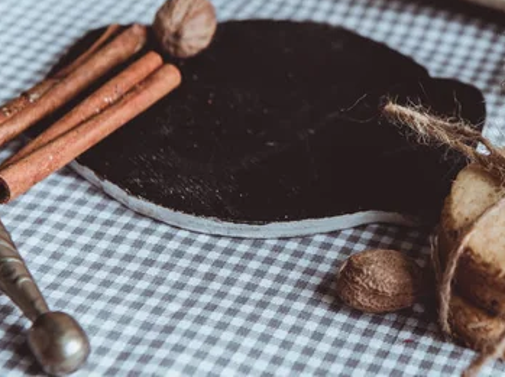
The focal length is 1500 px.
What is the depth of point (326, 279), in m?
0.460
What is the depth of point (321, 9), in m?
0.588
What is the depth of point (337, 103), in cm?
51.9
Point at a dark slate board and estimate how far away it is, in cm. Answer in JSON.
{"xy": [284, 136], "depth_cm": 50.2}
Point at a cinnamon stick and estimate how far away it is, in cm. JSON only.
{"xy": [93, 104], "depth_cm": 50.0}
